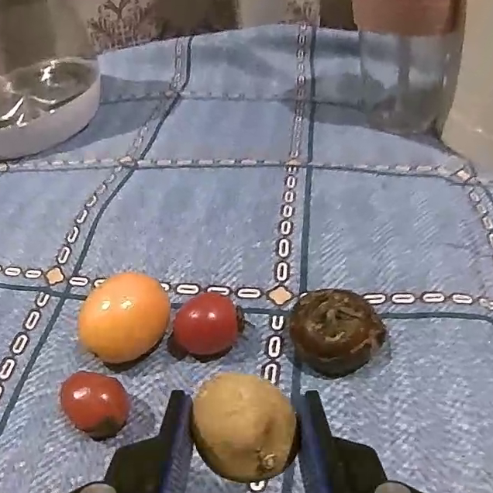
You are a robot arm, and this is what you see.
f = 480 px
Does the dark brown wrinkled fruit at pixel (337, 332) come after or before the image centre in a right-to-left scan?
before
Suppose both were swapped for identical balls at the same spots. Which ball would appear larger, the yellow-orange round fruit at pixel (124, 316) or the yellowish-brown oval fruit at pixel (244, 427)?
the yellowish-brown oval fruit
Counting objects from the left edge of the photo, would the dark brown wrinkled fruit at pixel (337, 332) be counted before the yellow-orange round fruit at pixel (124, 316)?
no
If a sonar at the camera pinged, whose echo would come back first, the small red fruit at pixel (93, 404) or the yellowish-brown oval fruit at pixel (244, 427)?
the yellowish-brown oval fruit
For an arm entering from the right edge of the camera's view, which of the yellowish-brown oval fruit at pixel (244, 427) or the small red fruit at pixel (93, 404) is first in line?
the yellowish-brown oval fruit
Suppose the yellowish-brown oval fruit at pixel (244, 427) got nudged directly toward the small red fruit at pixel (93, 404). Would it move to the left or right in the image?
left
